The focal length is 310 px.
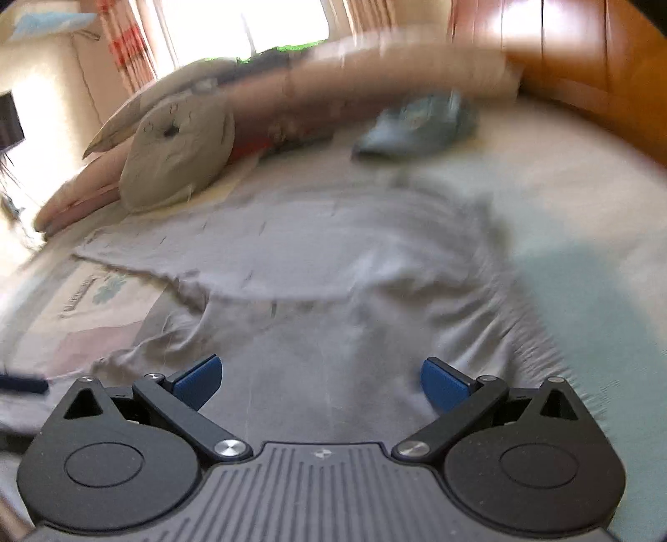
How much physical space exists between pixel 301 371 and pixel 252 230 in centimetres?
21.3

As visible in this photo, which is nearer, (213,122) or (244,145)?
(213,122)

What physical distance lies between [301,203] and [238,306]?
0.590 feet

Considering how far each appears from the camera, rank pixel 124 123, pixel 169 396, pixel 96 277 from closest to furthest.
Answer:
pixel 169 396 → pixel 96 277 → pixel 124 123

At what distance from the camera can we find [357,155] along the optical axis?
461mm

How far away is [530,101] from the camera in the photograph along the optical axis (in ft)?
1.899

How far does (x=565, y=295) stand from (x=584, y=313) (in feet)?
0.065

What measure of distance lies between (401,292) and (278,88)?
2.158ft

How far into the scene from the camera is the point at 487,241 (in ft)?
0.684

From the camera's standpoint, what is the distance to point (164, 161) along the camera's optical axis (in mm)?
559

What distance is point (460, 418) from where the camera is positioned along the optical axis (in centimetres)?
6.8

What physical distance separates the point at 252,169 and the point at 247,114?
0.692ft

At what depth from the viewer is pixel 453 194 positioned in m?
0.269

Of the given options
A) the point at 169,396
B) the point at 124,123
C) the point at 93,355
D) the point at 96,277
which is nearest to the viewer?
the point at 169,396

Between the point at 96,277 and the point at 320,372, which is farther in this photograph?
the point at 96,277

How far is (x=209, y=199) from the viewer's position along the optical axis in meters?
0.499

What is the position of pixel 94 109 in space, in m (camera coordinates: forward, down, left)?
(1.756, -1.500, 1.941)

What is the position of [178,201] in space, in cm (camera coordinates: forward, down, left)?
(55.8, -16.9, 29.2)

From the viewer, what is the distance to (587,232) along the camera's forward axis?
19.5 cm

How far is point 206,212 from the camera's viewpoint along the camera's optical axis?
1.478ft

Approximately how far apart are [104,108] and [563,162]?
117.18 inches

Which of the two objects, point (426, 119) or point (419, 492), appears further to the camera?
point (426, 119)

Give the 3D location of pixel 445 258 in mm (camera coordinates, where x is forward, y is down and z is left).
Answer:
(207, -20, -85)
